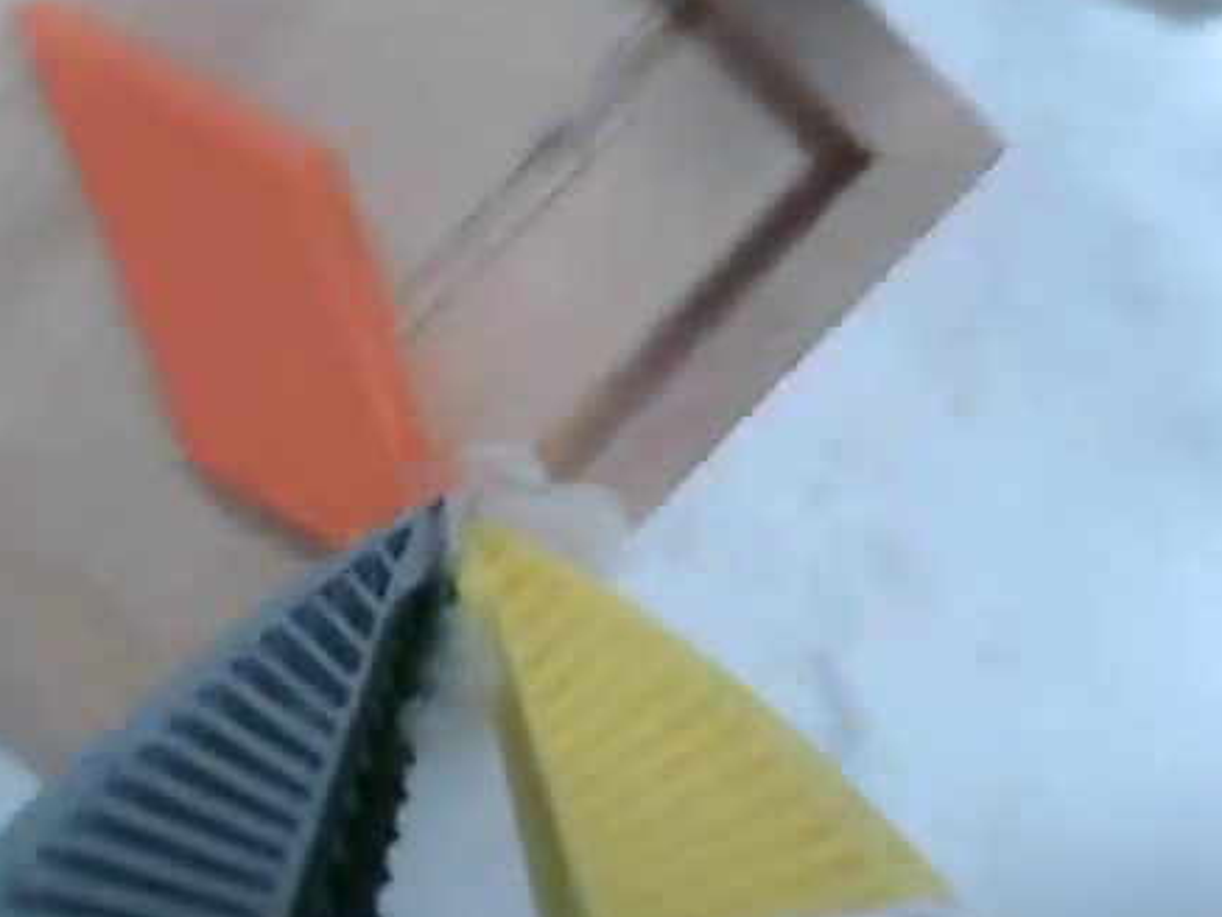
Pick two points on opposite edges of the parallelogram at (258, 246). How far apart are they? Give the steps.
Physical size ≈ 2.7 cm
Opposite edges: (123, 299), (355, 209)
Apparent size = √((355 − 123)² + (299 − 209)²) = 249 px
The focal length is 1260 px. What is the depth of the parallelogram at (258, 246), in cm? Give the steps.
Depth = focal length × physical size ÷ apparent size = 1260 × 2.7 ÷ 249 = 13.7 cm
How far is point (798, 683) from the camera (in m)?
0.148
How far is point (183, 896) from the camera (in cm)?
8.0
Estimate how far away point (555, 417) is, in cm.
14.2
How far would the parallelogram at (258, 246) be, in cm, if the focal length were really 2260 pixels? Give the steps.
Depth = focal length × physical size ÷ apparent size = 2260 × 2.7 ÷ 249 = 24.5 cm
